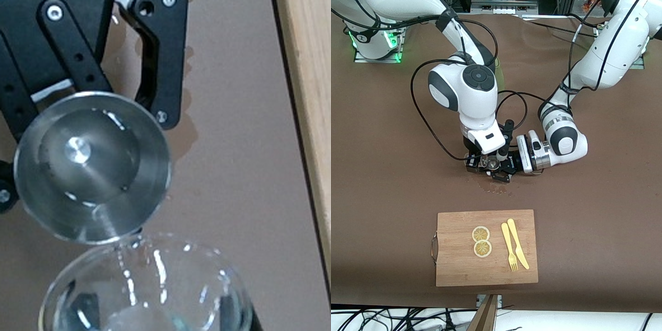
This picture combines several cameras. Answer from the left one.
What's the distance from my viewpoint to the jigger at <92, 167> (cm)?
Somewhere near 14.7 cm.
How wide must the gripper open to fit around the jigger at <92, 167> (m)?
Best guess: 0.045 m.
